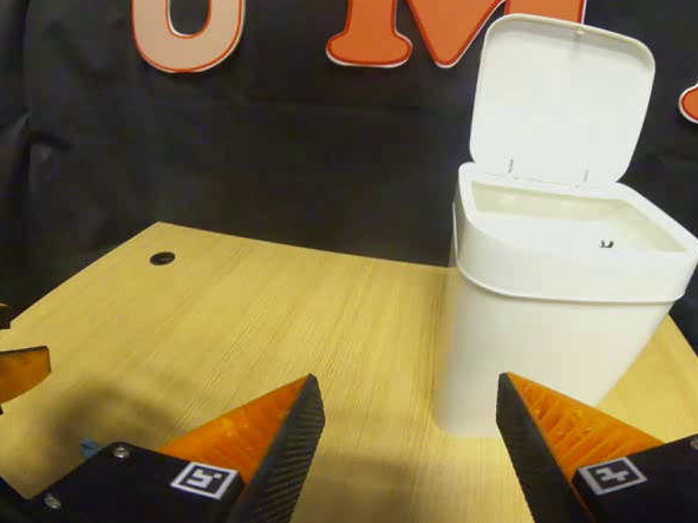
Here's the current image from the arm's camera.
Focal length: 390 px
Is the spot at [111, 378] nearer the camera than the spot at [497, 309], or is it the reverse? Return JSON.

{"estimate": "spot at [497, 309]"}

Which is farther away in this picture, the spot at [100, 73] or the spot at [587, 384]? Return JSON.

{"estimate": "spot at [100, 73]"}

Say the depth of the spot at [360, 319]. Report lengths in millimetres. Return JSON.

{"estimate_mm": 513}

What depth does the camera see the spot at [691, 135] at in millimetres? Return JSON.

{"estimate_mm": 328}

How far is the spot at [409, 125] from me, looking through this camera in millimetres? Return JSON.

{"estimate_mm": 466}

